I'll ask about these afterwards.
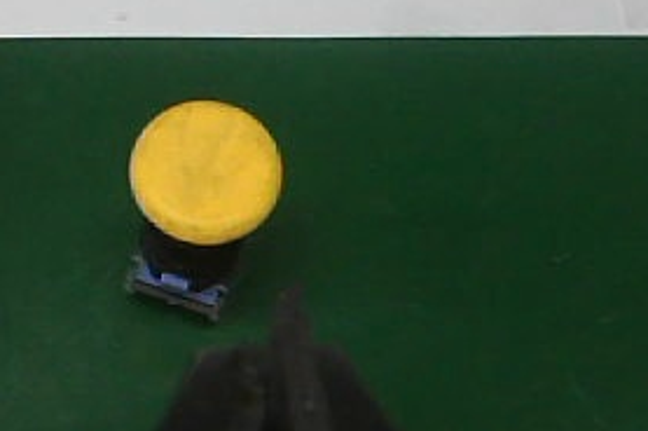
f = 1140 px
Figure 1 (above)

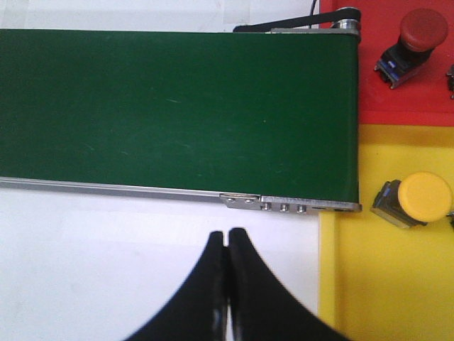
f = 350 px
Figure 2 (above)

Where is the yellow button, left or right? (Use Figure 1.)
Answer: Left.
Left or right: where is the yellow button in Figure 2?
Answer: Right.
